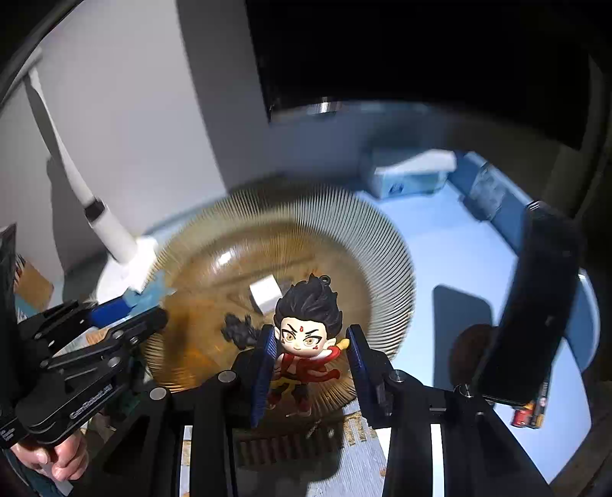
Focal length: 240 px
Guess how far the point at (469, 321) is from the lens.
22.1 centimeters
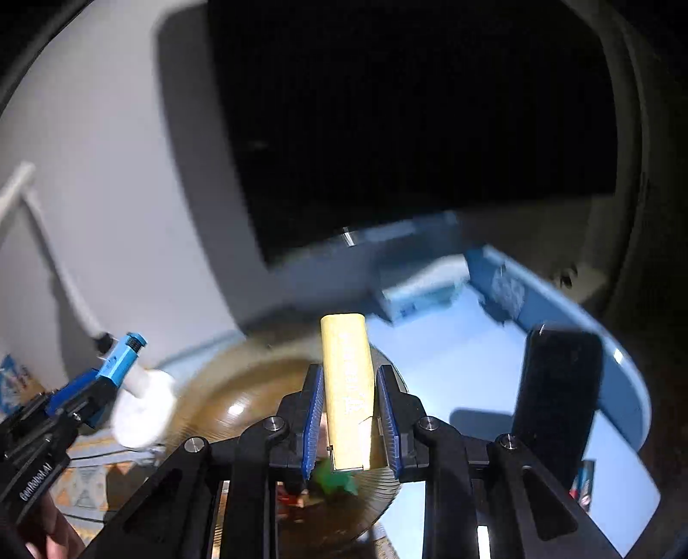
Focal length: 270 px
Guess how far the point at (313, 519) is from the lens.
18.5 centimeters
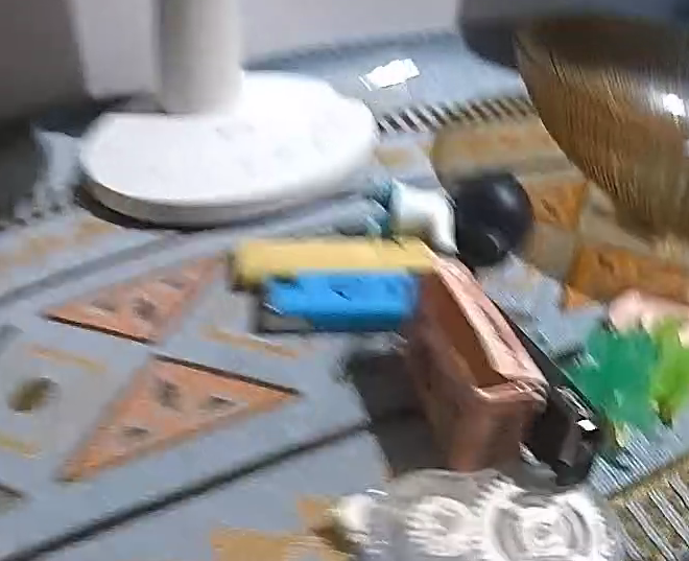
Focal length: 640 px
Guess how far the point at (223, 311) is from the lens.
24.7 centimeters
